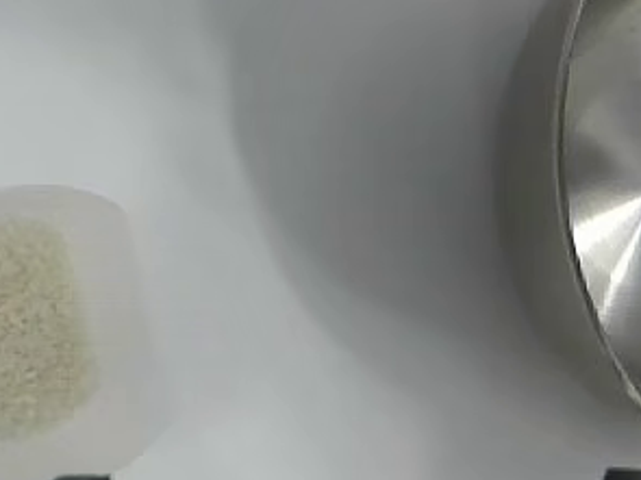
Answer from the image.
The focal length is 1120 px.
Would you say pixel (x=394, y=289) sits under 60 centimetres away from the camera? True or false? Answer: True
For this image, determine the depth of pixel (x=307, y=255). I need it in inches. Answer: 14.8
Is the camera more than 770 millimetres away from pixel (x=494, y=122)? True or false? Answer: False
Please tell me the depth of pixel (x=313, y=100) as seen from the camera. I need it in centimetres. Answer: 38.1
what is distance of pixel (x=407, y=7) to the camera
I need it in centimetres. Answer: 39.5
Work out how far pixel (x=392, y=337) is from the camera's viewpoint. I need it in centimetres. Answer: 38.6
